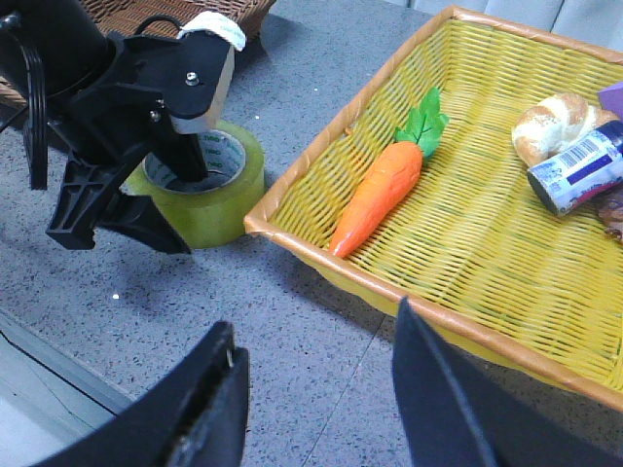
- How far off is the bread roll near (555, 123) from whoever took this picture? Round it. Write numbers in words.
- forty-three centimetres
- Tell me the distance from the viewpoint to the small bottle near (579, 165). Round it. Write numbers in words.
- thirty-eight centimetres
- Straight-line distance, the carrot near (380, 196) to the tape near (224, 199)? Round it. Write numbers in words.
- twelve centimetres
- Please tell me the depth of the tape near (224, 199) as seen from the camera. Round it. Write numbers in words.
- thirty-six centimetres
